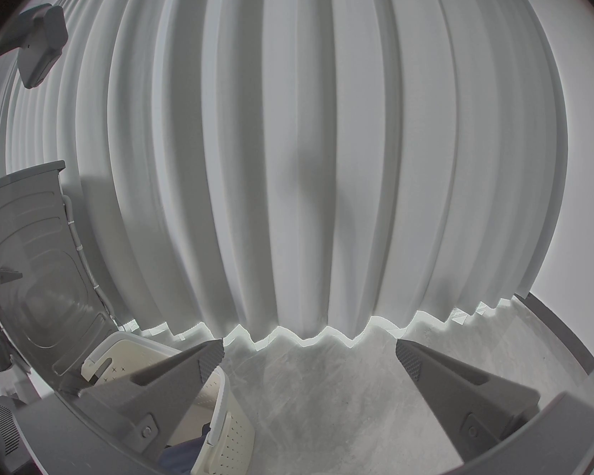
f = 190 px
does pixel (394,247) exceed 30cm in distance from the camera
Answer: Yes.
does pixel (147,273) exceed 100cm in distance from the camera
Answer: No.
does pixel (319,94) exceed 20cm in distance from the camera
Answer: Yes.
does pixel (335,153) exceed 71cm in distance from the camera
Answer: No.
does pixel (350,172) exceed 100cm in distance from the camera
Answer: No.
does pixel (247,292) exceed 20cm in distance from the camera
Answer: Yes.
